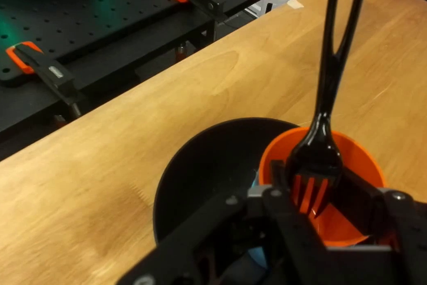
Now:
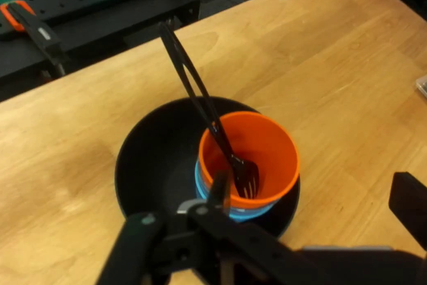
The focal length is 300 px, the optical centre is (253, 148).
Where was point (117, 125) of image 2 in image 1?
[143, 165]
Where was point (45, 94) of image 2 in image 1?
[61, 140]
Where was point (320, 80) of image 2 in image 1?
[356, 88]
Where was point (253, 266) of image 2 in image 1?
on the gripper
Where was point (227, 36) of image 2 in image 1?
[248, 54]
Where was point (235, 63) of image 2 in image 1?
[261, 81]
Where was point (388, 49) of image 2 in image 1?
[419, 47]
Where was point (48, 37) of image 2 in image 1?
[61, 75]
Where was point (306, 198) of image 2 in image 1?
hidden
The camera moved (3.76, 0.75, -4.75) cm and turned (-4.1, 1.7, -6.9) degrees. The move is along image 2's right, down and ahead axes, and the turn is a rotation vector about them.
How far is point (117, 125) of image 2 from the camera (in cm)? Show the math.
Same point in image 1: (143, 165)
Lens distortion: small
Corrected for the turn = (143, 165) rotated by (4.1, -1.7, 6.9) degrees = (133, 130)
Parallax in x = 133 - 117 = 16 px
Pixels from centre = 133 - 253 = -120 px
Depth = (focal length * move right - pixels from centre * move ahead) / parallax = (300 * 3.76 - (-120) * (-4.75)) / 16 = (1128 - 570) / 16 = 558 / 16 = 34.9 cm
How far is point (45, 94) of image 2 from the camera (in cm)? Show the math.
Same point in image 1: (61, 140)
Lens distortion: small
Corrected for the turn = (61, 140) rotated by (4.1, -1.7, 6.9) degrees = (50, 94)
Parallax in x = 50 - 45 = 5 px, too small to triangulate
Estimated depth ≈ 33.7 cm
